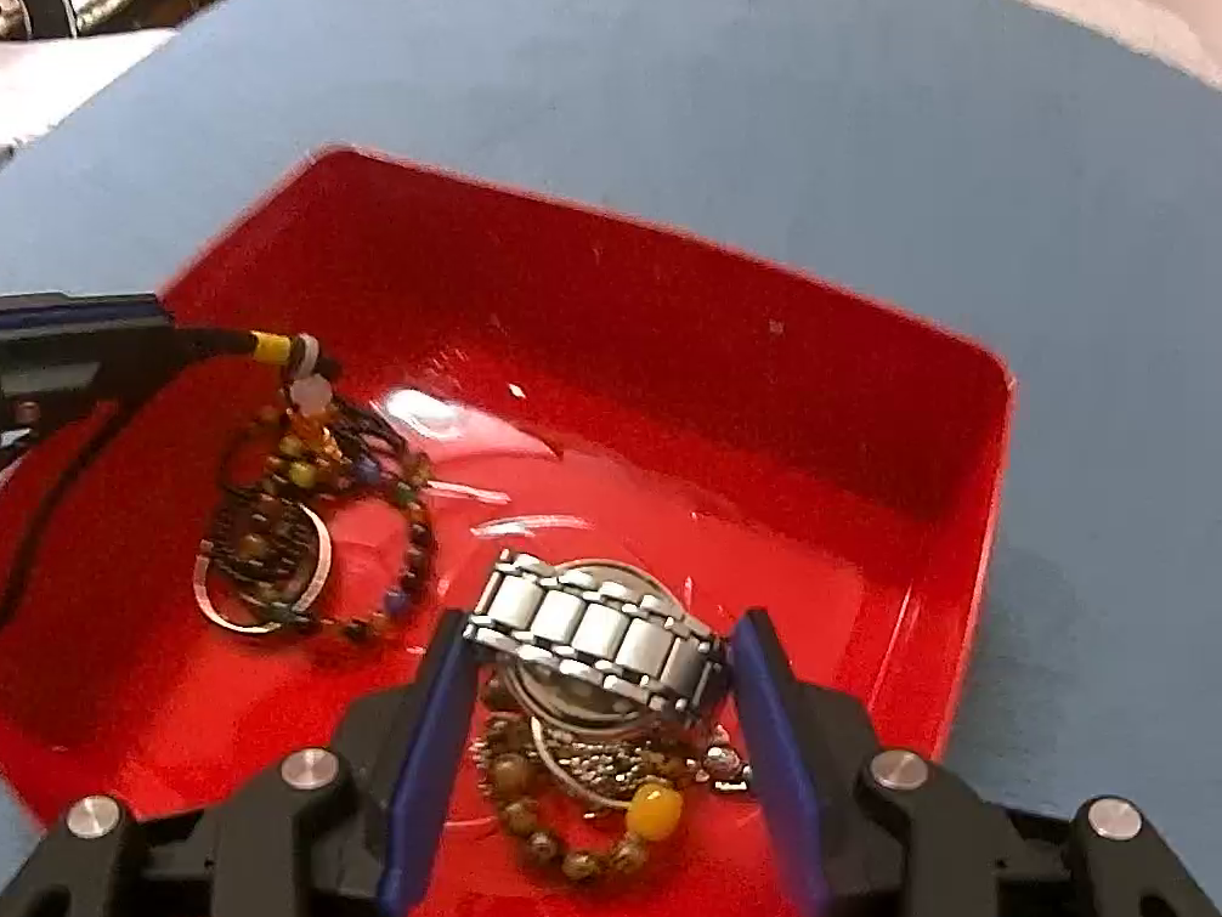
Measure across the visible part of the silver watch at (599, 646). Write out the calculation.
Actual span ≈ 4.2 cm
Edge pixels: (482, 594), (719, 700)
Span in pixels = sqrt((719 - 482)^2 + (700 - 594)^2) = 260 px
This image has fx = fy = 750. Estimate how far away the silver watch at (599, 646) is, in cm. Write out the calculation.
Distance from the camera = focal length * actual span / span in pixels = 750 * 4.2 / 260 = 12.1 cm
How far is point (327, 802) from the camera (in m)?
0.070
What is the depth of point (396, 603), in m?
0.219
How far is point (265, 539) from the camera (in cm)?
22.5
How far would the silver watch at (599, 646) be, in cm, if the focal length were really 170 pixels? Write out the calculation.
Distance from the camera = focal length * actual span / span in pixels = 170 * 4.2 / 260 = 2.7 cm
